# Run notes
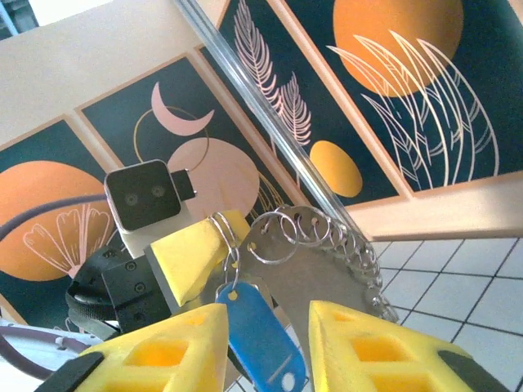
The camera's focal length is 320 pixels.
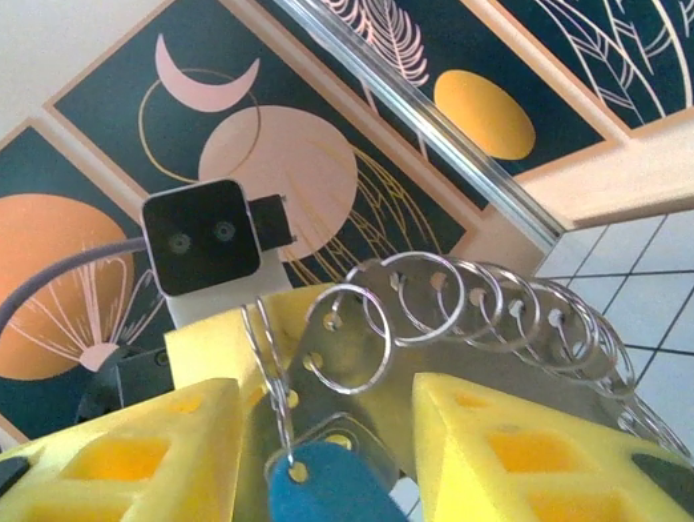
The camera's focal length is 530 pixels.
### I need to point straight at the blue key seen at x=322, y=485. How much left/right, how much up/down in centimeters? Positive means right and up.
0.0, -2.7

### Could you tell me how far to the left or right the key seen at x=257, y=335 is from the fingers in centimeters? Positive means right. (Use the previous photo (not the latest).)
-0.4

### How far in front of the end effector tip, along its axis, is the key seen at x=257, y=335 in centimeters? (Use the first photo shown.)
2.5

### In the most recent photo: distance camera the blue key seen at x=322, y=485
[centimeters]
10.7

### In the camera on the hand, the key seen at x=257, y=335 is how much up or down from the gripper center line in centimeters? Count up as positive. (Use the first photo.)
-3.7

